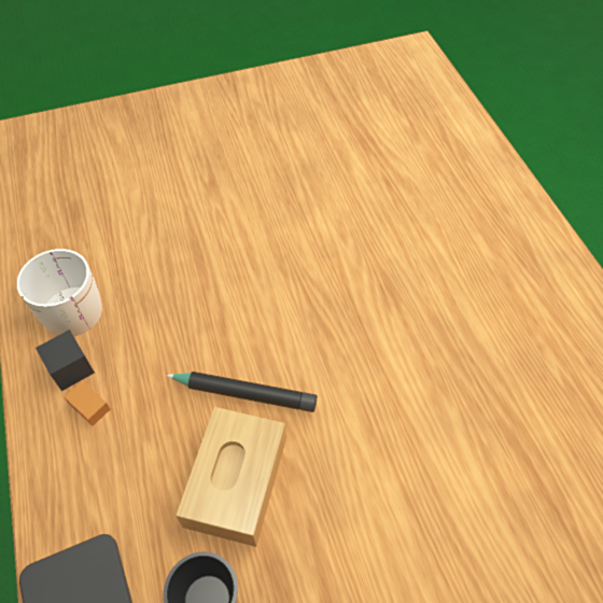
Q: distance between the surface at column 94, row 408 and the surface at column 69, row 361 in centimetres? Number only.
4.6
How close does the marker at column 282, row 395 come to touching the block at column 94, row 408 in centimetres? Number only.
5.5
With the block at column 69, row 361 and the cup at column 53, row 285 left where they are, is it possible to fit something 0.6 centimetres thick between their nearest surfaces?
Yes.
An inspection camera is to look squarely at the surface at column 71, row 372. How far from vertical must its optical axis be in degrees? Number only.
90
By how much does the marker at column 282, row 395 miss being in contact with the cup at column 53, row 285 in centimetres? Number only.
9.4
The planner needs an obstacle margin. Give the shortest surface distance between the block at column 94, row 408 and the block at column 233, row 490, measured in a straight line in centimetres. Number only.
9.4
